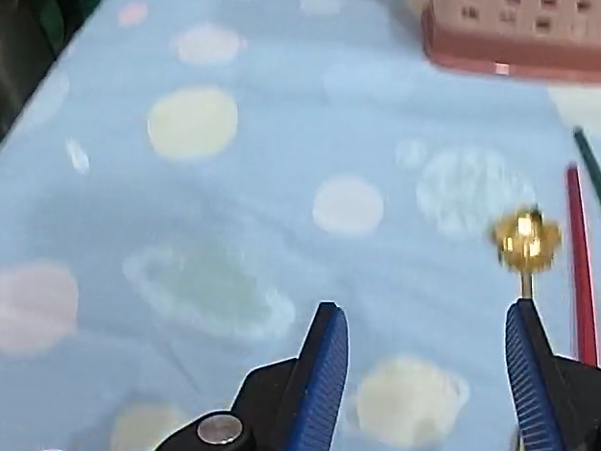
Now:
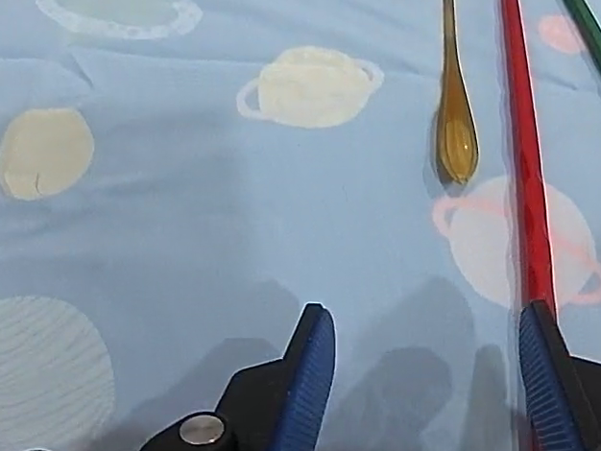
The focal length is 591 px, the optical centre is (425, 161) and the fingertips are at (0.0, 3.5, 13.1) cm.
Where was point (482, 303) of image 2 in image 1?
out of view
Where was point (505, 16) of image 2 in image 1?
[579, 314]
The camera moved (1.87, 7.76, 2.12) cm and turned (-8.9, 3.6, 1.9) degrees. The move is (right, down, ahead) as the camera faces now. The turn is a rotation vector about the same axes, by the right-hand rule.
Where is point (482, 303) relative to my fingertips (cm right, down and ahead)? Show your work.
In image 1: out of view, so can't triangulate
Estimated depth ≈ 15.3 cm
Right of the camera = (x - centre x) × depth / focal length = (482 - 425) × 15.3 / 591 = 1.5 cm
Down from the camera = (y - centre y) × depth / focal length = (303 - 161) × 15.3 / 591 = 3.7 cm
From the fingertips = (right, down, depth) - fingertips = (1.5, 3.7, 15.3) - (0.0, 3.5, 13.1) = (1.5, 0.2, 2.2) cm
Between the fingers? no
